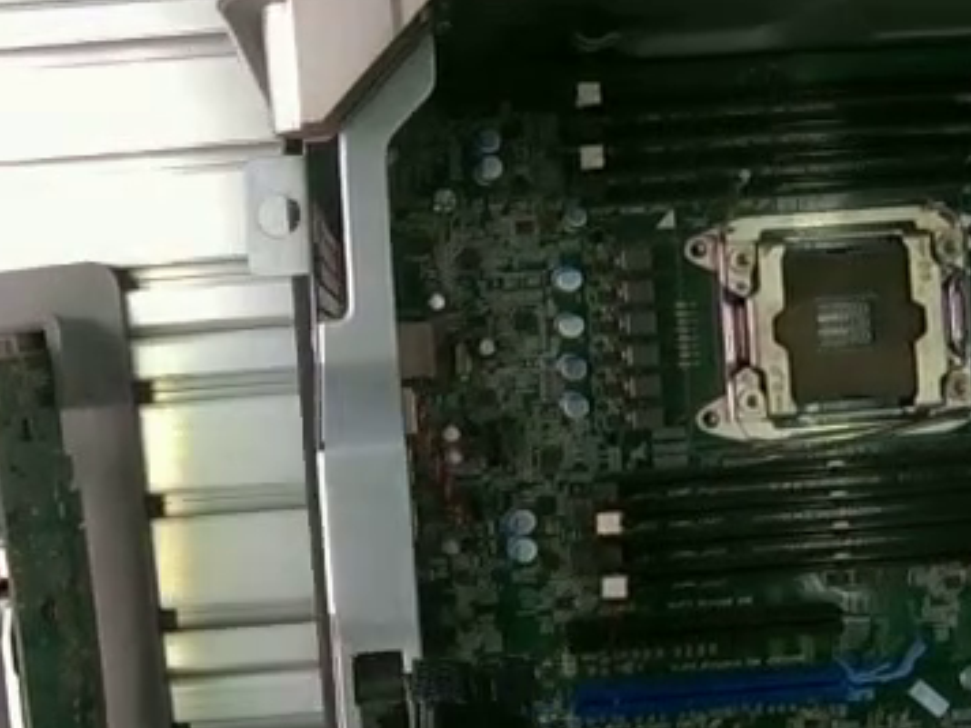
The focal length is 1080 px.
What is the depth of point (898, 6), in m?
0.32
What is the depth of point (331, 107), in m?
0.21
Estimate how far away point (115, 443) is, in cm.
36.7
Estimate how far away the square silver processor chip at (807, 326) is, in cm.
36.0
